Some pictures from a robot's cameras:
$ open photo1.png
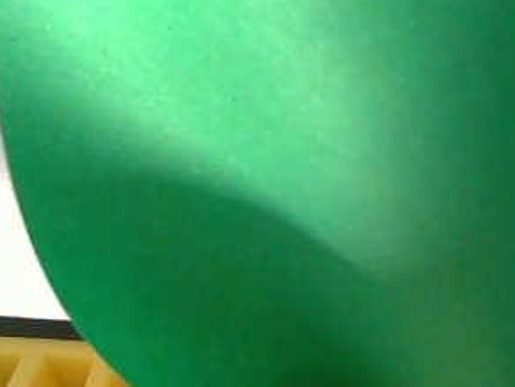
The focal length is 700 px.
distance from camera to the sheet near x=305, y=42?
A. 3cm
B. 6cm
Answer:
B. 6cm
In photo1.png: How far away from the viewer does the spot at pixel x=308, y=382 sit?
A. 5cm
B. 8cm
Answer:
B. 8cm
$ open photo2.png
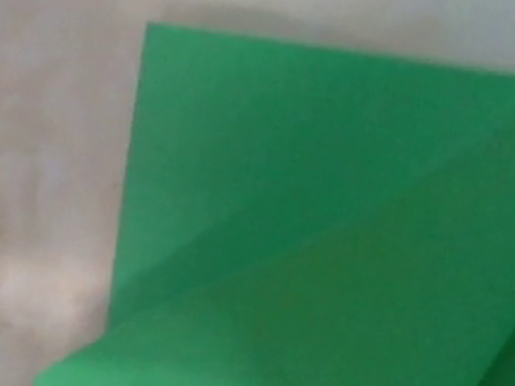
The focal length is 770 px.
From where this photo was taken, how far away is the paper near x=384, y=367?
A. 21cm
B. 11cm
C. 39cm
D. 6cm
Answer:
B. 11cm
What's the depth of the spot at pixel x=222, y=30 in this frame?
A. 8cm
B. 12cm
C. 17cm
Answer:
B. 12cm
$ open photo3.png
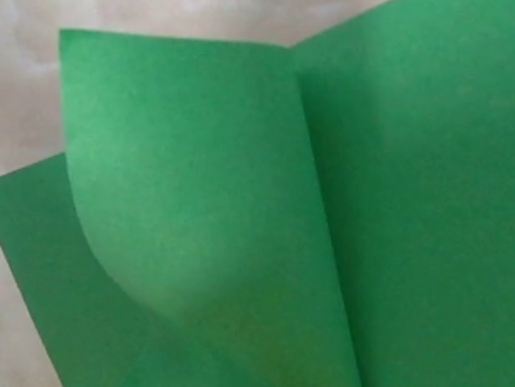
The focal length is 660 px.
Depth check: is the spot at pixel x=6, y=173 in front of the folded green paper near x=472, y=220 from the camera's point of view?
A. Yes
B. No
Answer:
B. No
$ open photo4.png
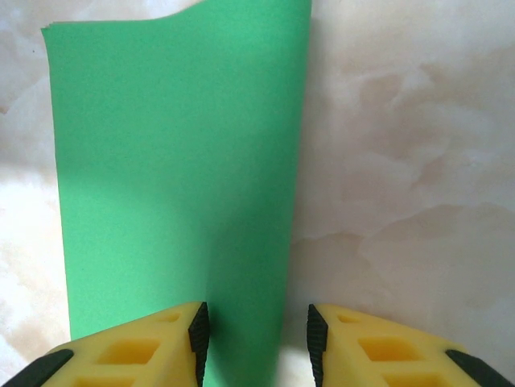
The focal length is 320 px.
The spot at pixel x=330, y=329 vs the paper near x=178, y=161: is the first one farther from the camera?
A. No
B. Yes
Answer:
A. No
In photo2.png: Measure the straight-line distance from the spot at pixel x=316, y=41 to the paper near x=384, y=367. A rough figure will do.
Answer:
5cm
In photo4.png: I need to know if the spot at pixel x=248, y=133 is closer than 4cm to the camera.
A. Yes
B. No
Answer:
B. No
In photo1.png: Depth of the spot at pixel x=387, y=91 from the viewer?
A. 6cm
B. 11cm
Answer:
A. 6cm
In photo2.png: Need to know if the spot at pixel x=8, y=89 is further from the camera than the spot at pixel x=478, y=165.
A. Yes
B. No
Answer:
A. Yes
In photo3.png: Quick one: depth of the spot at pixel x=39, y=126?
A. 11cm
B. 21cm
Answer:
A. 11cm
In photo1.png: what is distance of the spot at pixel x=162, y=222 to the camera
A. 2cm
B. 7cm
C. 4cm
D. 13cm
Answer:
B. 7cm
